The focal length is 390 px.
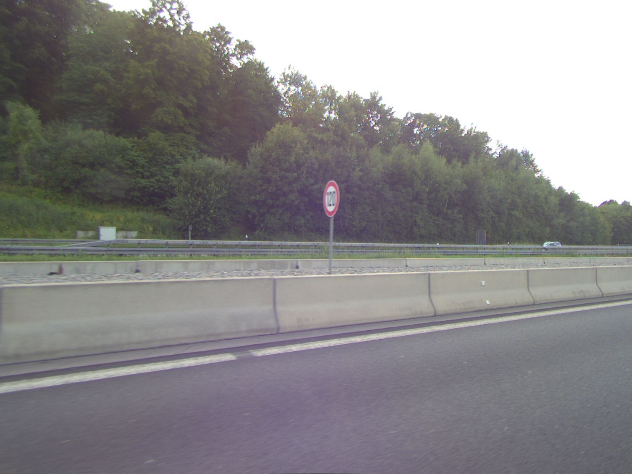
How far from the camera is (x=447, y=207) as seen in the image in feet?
186

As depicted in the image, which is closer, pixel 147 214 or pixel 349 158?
pixel 147 214

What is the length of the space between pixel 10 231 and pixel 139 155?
15722 millimetres

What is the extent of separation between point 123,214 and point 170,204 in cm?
432

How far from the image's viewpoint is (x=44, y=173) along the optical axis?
3788 cm

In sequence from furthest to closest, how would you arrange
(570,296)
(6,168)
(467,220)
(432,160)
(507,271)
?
1. (467,220)
2. (432,160)
3. (6,168)
4. (570,296)
5. (507,271)

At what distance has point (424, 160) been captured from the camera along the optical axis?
182 feet

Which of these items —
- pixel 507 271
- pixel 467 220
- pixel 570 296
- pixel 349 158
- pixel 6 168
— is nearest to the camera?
pixel 507 271

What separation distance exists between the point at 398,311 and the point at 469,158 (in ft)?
215

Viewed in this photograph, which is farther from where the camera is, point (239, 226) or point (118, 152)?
point (239, 226)

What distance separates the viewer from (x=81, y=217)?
112ft

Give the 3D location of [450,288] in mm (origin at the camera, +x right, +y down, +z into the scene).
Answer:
(2942, 1089, 8436)

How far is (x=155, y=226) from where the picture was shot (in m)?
36.5

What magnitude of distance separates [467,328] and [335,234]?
3989cm

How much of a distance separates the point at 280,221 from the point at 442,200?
90.2 feet

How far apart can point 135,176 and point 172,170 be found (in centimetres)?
557

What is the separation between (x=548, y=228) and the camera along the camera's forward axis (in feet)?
240

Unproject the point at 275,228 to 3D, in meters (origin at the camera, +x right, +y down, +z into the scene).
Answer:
(-4.38, -0.95, 42.62)

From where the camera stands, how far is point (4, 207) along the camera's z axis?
30.7m

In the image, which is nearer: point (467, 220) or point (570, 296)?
point (570, 296)

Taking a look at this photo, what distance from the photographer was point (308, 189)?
1652 inches

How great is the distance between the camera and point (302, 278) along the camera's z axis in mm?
6640

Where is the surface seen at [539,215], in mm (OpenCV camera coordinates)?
(42415, -3874, 73216)
